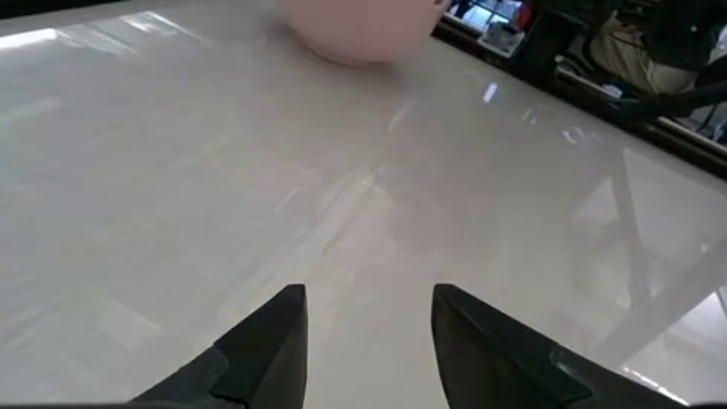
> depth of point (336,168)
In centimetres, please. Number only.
38.1
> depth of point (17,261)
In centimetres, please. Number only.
20.5
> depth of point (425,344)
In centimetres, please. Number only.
26.0
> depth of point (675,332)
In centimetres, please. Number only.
36.6
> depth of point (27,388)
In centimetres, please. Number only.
16.4
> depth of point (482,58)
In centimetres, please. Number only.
75.1
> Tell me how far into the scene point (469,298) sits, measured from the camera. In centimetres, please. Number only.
9.9
